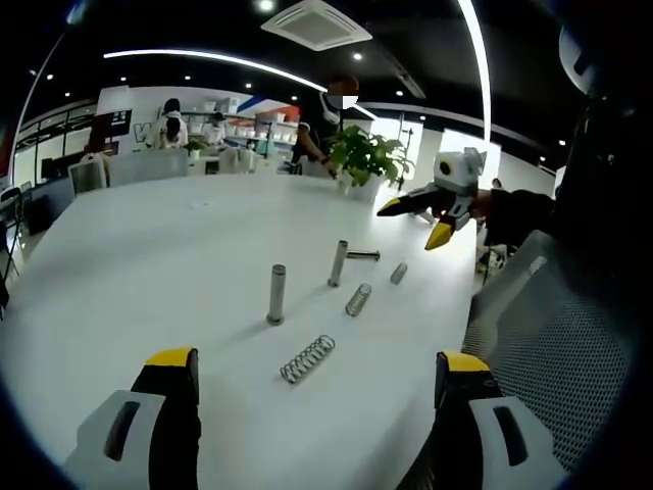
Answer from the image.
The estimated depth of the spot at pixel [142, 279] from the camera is 19 cm.
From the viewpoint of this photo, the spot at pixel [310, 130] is 141 cm away.
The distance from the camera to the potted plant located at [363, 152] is 79 cm.
